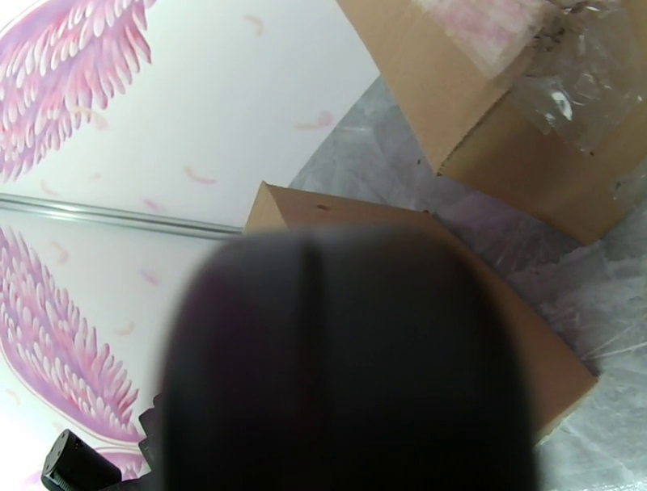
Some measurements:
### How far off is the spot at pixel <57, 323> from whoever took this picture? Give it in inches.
It's 20.8 inches away.

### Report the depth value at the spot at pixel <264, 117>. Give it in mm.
Looks like 494 millimeters.

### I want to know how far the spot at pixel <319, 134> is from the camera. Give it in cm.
The camera is 54.5 centimeters from the spot at pixel <319, 134>.

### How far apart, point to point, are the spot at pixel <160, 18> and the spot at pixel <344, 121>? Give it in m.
Roughly 0.319 meters in a straight line.

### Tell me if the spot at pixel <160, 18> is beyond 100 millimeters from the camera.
yes

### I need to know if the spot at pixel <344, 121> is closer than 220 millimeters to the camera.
no

